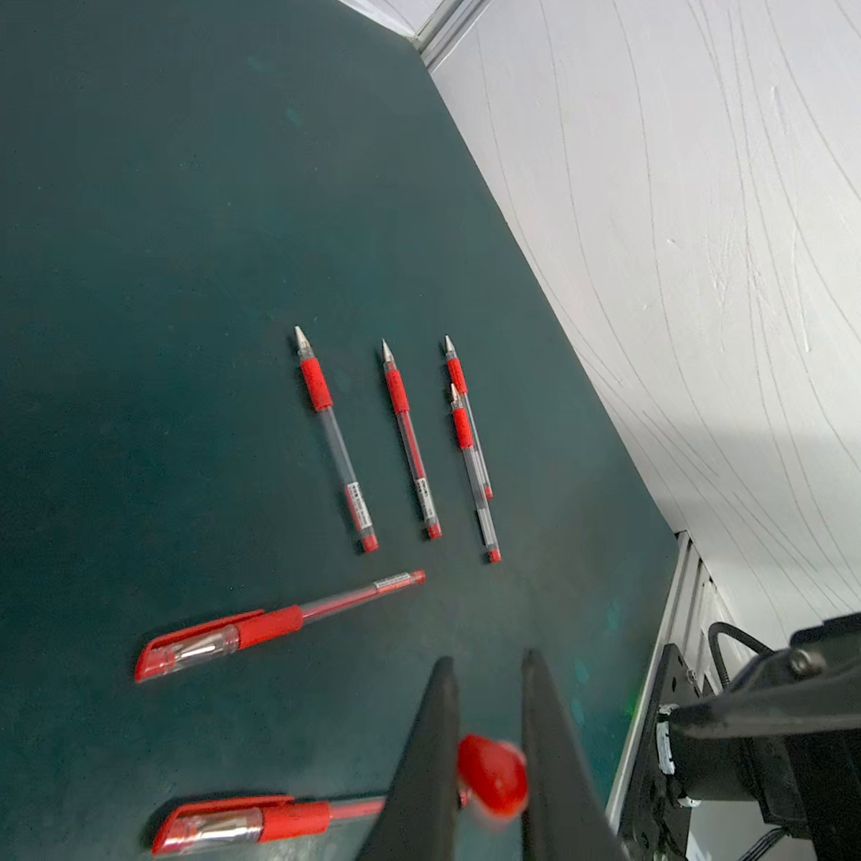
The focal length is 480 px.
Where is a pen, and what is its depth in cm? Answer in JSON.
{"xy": [391, 369], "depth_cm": 34.2}
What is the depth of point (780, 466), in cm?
59.1
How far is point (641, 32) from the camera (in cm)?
55.4
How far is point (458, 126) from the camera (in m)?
0.689
